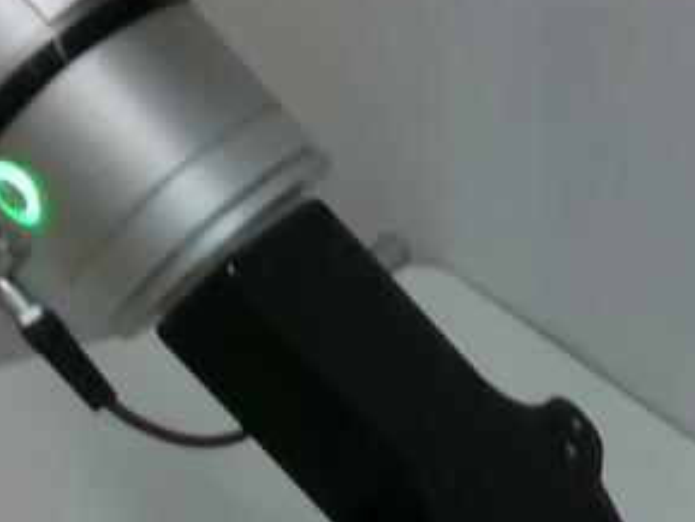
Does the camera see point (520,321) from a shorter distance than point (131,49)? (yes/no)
no
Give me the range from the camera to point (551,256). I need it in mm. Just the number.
704
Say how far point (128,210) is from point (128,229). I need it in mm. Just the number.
4
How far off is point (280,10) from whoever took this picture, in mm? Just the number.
862
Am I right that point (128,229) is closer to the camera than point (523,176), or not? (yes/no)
yes
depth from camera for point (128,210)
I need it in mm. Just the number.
313
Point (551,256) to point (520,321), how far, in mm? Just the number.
71
